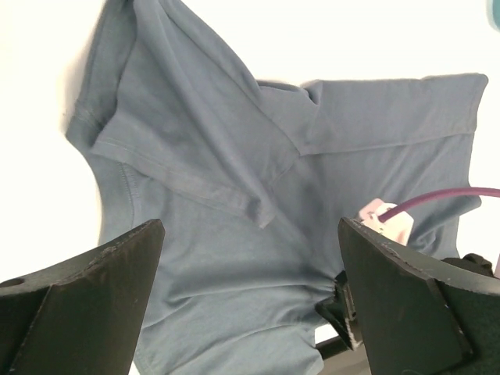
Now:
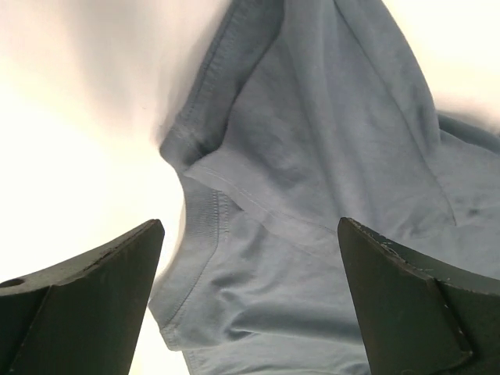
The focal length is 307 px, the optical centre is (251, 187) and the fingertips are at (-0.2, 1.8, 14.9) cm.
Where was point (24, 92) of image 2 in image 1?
out of view
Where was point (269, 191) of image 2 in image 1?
[161, 146]
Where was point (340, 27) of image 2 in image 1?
[175, 29]
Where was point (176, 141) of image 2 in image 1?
[79, 124]
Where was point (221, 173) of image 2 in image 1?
[121, 141]
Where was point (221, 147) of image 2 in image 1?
[116, 117]
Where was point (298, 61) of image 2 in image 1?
[154, 51]
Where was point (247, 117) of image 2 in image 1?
[130, 97]
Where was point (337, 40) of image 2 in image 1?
[176, 36]
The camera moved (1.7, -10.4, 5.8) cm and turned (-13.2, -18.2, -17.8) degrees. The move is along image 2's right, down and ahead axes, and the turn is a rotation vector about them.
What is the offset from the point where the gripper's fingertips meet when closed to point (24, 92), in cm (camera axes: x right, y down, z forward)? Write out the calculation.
Match in image 1: out of view, so can't triangulate
Depth by eye ~ 17.2 cm
Right of the camera = (x - centre x) * depth / focal length = (24 - 251) * 17.2 / 307 = -12.7 cm
Down from the camera = (y - centre y) * depth / focal length = (92 - 187) * 17.2 / 307 = -5.3 cm
Offset = (right, down, depth) - fingertips = (-12.7, -5.3, 17.2) - (-0.2, 1.8, 14.9) = (-12.5, -7.1, 2.3) cm
If I closed now, would that point be between the fingertips? no
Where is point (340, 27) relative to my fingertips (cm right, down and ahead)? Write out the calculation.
Match in image 1: (175, 29)
Lens distortion: small
With the camera's turn undone = (175, 29) rotated by (13.2, 18.2, 17.8) degrees = (341, -77)
Parallax in y = -77 - 27 = -104 px
Pixels from centre = -77 - 187 = -264 px
Depth = (focal length * move down - pixels from centre * move ahead) / parallax = (307 * (-10.4) - (-264) * 5.8) / (-104) = (-3192.8 - (-1531.2)) / (-104) = -1661.6 / (-104) = 16.0 cm
Right of the camera = (x - centre x) * depth / focal length = (340 - 251) * 16.0 / 307 = 4.6 cm
Down from the camera = (y - centre y) * depth / focal length = (27 - 187) * 16.0 / 307 = -8.3 cm
Offset = (right, down, depth) - fingertips = (4.6, -8.3, 16.0) - (-0.2, 1.8, 14.9) = (4.8, -10.1, 1.1) cm
If I closed now, would that point be between the fingertips? no
